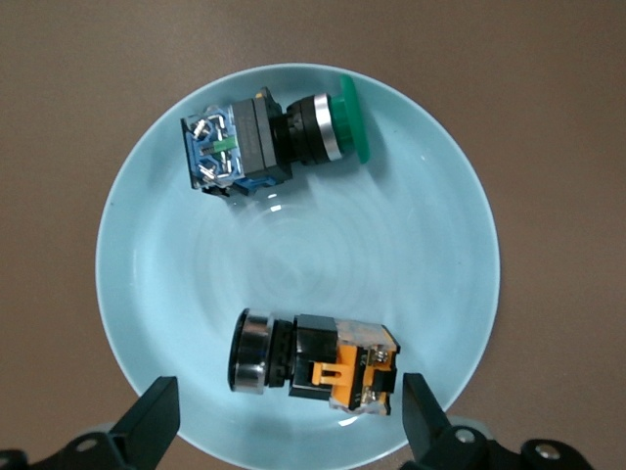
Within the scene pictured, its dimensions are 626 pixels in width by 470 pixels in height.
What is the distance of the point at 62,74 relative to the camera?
209mm

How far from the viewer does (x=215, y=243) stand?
19.3 cm

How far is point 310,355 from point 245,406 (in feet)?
0.207

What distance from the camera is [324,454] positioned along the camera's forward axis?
0.172m

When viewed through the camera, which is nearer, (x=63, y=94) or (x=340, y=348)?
(x=340, y=348)

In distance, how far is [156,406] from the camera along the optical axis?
13.1cm

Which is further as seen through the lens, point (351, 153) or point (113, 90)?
point (113, 90)

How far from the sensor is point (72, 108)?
0.682 ft

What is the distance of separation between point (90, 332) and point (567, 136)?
0.259 m

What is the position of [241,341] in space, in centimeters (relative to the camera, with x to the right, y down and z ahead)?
(-3.0, 4.0, 14.9)

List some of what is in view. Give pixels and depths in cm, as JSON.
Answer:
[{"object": "switch", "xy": [313, 363], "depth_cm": 14.9}]

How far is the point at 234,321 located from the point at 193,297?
0.98 inches

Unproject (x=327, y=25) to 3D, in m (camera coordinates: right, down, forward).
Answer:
(0.006, -0.107, 0.190)

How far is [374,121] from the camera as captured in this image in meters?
0.178

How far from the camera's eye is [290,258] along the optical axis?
188mm

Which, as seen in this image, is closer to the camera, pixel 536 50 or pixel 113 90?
pixel 536 50

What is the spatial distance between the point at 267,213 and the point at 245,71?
67 millimetres

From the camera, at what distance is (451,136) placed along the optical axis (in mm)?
180
